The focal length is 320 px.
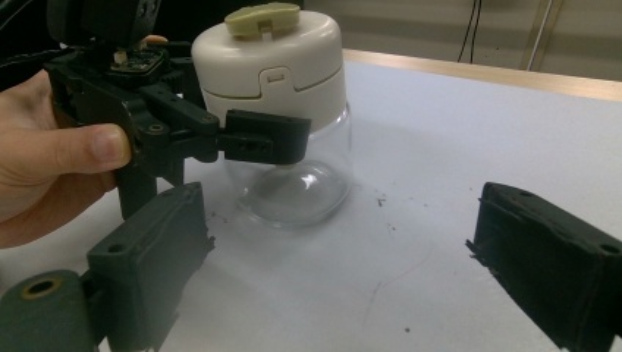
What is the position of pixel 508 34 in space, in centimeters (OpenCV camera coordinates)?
(76.1, -54.4, 121.8)

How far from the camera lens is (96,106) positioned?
0.135 meters

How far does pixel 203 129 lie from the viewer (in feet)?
0.429

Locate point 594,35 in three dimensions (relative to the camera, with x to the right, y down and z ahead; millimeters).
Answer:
(964, -474, 1076)

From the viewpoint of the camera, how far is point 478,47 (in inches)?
50.90

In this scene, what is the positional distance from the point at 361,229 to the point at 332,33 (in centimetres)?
11.6

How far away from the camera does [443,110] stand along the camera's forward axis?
306mm

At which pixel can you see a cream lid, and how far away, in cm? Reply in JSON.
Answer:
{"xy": [272, 62], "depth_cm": 14.2}

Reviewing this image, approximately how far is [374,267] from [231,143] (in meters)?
0.105

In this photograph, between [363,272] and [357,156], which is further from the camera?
[357,156]

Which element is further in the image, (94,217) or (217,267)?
(94,217)

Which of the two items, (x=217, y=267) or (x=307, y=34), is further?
(x=217, y=267)

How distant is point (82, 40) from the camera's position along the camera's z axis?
14.6 centimetres

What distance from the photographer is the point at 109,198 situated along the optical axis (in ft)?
0.837

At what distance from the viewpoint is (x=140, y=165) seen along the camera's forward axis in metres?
0.131

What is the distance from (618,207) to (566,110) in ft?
0.412

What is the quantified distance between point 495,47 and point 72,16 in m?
1.475

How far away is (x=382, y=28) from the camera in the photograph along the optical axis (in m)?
1.437
